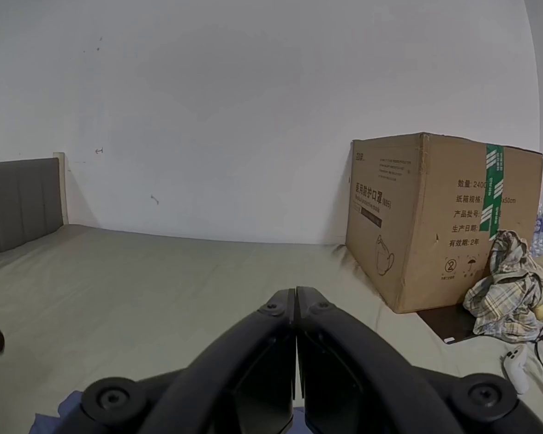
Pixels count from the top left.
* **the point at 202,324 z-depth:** 60.9 centimetres
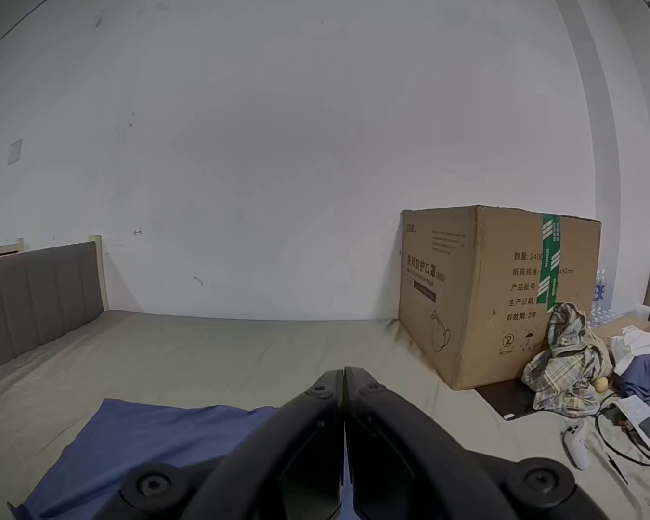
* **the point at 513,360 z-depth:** 62.8 centimetres
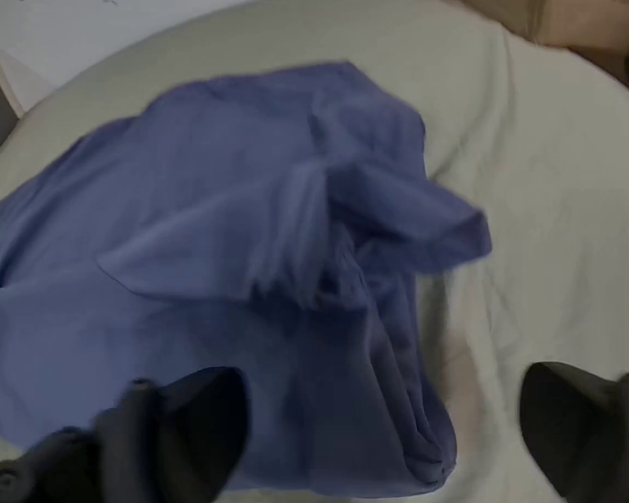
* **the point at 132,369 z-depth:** 14.0 centimetres
